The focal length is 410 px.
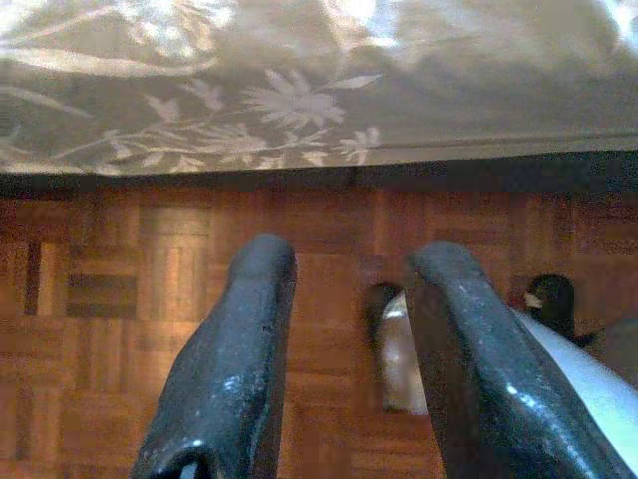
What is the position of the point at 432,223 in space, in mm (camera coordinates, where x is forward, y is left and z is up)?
(672, -183, 29)

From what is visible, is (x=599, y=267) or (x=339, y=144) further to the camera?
(x=599, y=267)

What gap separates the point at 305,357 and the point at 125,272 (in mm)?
352

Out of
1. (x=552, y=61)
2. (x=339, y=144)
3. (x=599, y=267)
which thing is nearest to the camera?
(x=552, y=61)

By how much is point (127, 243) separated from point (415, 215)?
505mm

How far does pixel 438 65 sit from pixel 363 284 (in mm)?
460

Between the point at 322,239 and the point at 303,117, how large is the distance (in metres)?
0.377

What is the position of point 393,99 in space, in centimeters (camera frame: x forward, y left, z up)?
(28.7, -5.1, 10.1)

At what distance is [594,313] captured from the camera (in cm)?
65.1

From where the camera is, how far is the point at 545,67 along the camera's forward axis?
0.256 meters

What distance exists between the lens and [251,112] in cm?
31.3

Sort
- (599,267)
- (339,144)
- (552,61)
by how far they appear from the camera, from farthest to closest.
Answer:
1. (599,267)
2. (339,144)
3. (552,61)

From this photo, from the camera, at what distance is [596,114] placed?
0.299 meters

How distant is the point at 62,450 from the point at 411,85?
83.8 cm

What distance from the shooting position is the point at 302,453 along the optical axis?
2.227ft

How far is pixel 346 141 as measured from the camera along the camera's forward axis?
0.358 metres

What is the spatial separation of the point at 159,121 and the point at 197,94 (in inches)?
2.27

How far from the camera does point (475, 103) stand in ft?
0.948

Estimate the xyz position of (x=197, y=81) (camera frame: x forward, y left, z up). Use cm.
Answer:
(28.2, 8.8, 11.2)

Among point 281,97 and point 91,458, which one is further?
point 91,458

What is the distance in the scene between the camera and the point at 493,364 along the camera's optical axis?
0.198 feet

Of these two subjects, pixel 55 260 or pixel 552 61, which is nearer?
pixel 552 61

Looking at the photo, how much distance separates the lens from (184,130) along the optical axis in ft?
1.126
